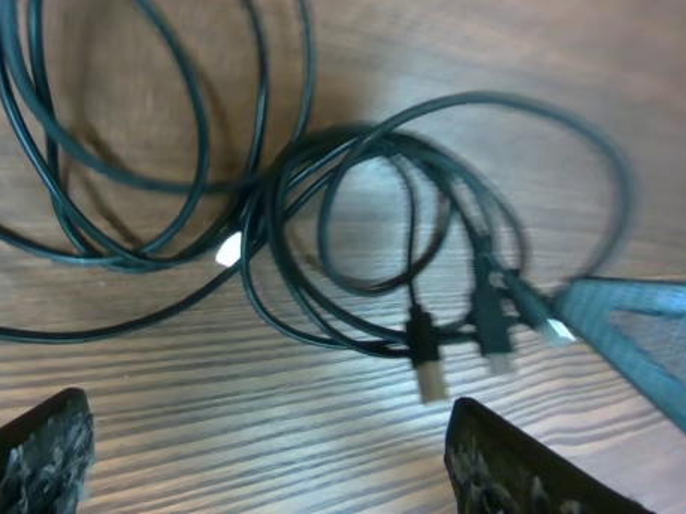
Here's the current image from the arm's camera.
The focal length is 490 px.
How far forward of the tool tip is the plug near (422, 336), along the tool axis (centimeters)?
Answer: 6.1
So if I just push forward from here, do I pass within 2 cm of the plug near (422, 336)?
Answer: no
